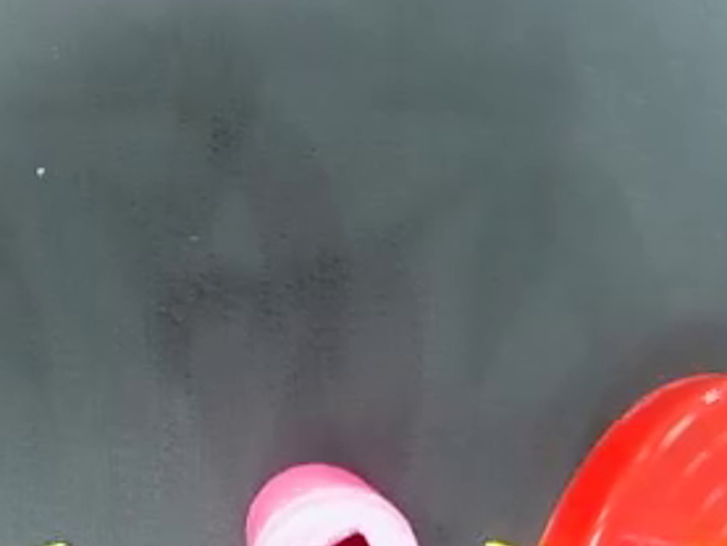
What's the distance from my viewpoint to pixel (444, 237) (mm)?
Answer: 172 millimeters.
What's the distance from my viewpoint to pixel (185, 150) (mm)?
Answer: 167 millimeters.
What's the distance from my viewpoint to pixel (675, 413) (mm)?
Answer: 152 millimeters.
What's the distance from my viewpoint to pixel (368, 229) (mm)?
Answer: 168 millimeters.
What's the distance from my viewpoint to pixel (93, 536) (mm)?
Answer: 131 millimeters.
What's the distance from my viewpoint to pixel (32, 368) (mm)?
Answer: 141 millimeters.
